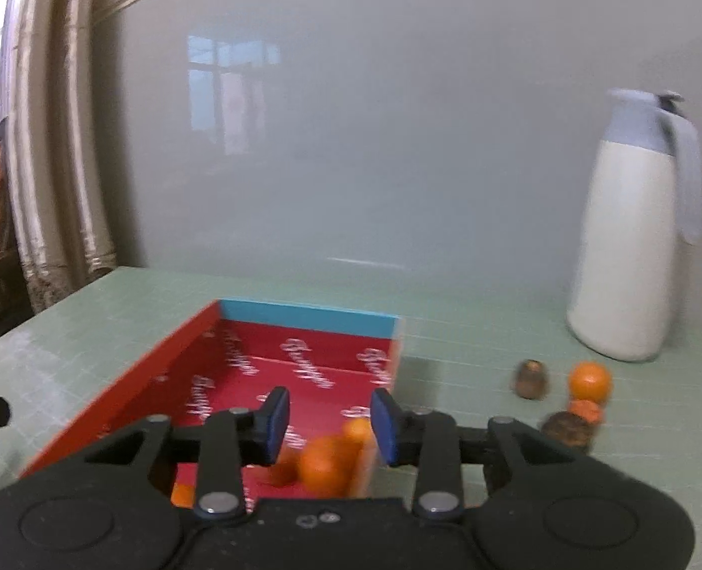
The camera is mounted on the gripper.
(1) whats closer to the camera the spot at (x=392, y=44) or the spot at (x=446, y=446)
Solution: the spot at (x=446, y=446)
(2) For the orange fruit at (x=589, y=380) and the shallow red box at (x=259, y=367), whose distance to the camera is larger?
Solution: the shallow red box
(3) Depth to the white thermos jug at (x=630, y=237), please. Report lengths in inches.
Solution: 10.8 in
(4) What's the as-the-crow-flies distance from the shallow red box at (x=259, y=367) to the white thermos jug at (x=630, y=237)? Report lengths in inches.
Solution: 14.5 in
